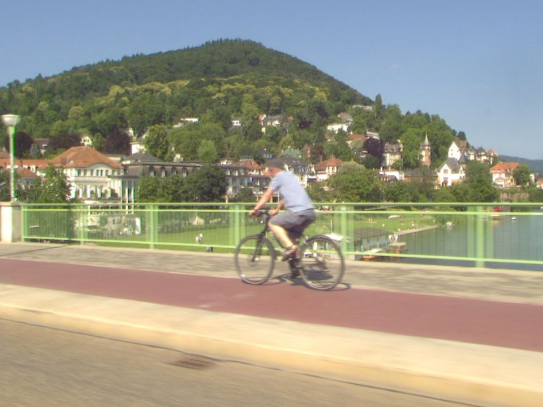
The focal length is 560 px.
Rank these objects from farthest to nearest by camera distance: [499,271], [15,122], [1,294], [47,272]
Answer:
[15,122], [47,272], [499,271], [1,294]

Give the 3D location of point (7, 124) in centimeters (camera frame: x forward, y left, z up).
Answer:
(1574, 743, 216)

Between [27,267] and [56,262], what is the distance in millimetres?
629

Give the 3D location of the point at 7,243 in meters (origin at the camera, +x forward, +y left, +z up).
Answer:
(15.38, 7.23, -1.06)

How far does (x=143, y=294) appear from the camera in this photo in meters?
7.60

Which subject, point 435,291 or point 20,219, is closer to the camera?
point 435,291

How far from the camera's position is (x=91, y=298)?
7389 mm

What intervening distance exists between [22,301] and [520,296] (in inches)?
252

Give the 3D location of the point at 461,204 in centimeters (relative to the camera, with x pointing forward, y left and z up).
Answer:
(925, -318, -2)

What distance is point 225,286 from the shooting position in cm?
806

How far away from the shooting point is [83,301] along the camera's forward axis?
7.26m

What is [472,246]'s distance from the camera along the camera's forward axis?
920 cm

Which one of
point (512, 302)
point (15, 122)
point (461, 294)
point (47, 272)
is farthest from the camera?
point (15, 122)

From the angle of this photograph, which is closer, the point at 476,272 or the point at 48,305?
the point at 48,305

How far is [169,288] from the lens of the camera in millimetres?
8027

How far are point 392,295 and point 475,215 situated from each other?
284cm

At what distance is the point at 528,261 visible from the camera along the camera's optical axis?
872 centimetres

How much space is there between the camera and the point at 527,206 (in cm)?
871

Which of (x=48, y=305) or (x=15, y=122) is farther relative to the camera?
(x=15, y=122)

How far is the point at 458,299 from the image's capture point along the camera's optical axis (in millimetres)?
6856

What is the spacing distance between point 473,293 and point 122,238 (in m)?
9.04

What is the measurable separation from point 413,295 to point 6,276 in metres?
6.64

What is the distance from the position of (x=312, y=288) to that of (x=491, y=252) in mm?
3280
